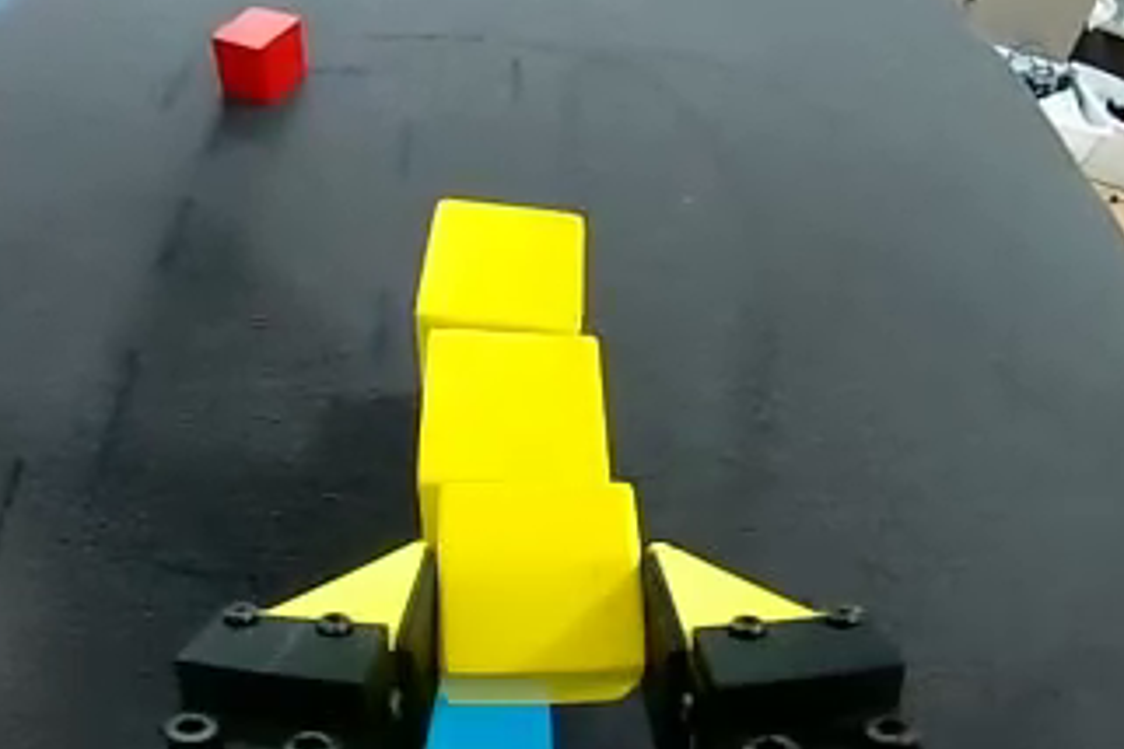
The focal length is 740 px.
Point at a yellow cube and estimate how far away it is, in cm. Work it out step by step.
Location: (516, 400)
Opposite edges: (420, 435), (605, 418)
Size in pixels = sqrt((605 - 420)**2 + (435 - 418)**2) = 186 px
True size ~ 3.1 cm
Distance = focal length * true size / size in pixels = 740 * 3.1 / 186 = 12.3 cm
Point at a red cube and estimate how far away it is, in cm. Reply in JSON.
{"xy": [260, 47], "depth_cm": 29.0}
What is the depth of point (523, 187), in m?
0.290
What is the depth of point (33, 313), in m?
0.224
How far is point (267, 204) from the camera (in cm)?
27.0
